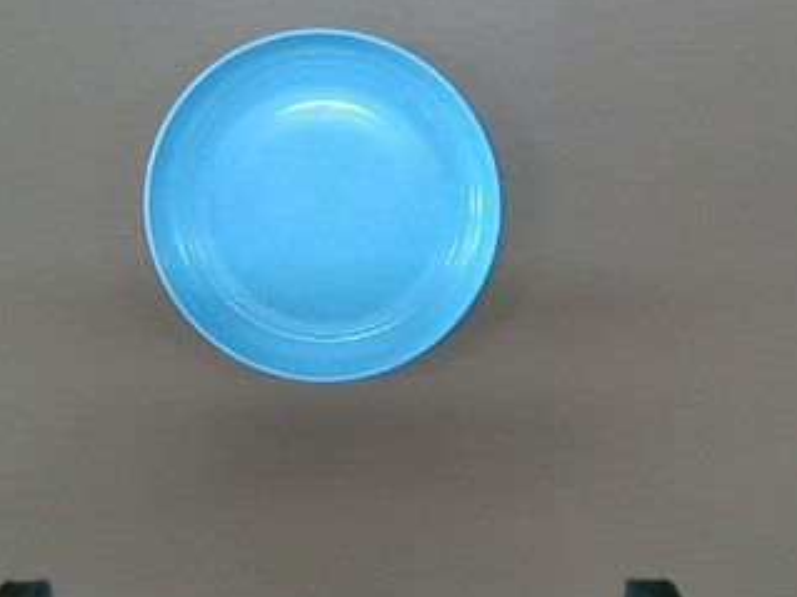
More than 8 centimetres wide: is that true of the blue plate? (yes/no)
yes
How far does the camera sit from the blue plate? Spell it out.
fifty-five centimetres
